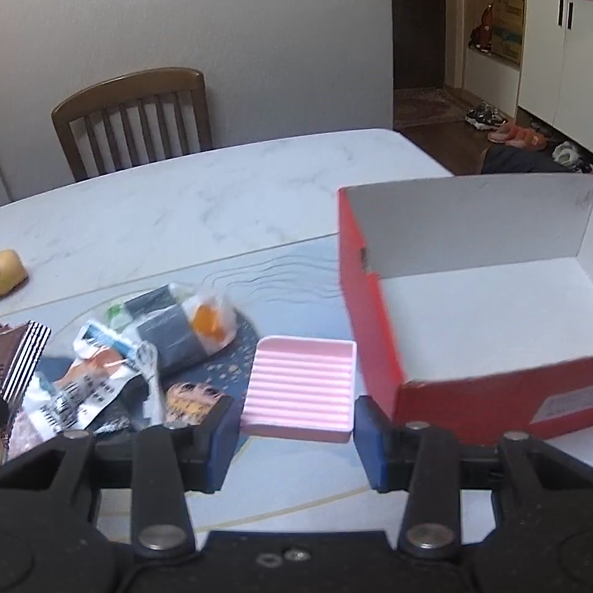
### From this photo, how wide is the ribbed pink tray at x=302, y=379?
About 3.8 centimetres, judging by the image.

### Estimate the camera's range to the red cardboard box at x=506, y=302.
Roughly 41.1 centimetres.

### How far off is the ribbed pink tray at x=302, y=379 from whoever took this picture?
The ribbed pink tray at x=302, y=379 sits about 16.5 centimetres away.

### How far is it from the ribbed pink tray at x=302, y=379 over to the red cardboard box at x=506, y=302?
About 31.8 centimetres.

